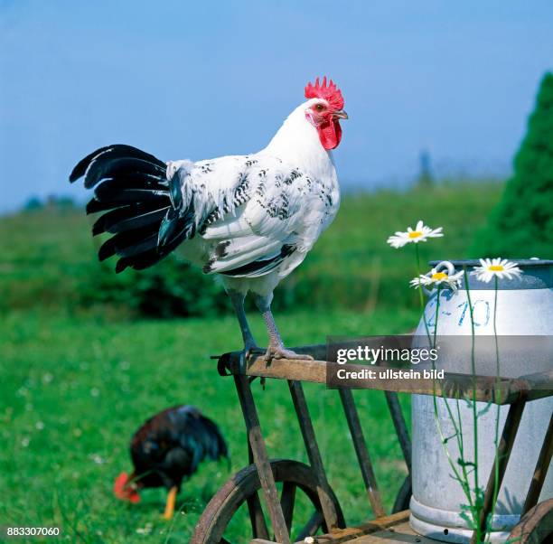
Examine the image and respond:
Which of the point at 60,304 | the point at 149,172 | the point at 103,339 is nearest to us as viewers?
the point at 149,172

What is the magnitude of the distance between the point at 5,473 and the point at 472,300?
3754mm

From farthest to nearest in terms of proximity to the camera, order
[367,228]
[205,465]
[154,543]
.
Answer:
[367,228] > [205,465] > [154,543]

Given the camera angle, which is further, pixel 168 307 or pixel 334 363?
pixel 168 307

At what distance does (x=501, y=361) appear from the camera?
93.2 inches

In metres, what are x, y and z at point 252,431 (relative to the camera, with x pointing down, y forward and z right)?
(0.53, 2.57, -0.08)

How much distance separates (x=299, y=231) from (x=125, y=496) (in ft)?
8.48

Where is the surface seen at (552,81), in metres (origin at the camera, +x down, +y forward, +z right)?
(-1.47, 5.97, 2.13)

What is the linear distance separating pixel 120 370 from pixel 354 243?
660cm

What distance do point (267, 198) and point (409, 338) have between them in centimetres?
88

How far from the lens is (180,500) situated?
15.3 ft

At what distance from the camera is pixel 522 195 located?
598cm

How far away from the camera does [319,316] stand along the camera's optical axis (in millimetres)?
10875

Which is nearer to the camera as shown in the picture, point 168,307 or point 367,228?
point 168,307

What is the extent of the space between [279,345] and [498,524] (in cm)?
89

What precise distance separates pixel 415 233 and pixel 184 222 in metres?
0.75

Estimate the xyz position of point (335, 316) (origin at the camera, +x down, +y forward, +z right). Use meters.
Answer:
(0.62, 10.72, 0.82)

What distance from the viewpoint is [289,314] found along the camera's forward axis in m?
11.5

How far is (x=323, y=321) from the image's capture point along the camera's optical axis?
407 inches

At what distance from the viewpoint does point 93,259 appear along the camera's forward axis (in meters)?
11.5

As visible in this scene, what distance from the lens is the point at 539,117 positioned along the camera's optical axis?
237 inches

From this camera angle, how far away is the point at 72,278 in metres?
11.7

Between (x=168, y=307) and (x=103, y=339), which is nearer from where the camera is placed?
(x=103, y=339)
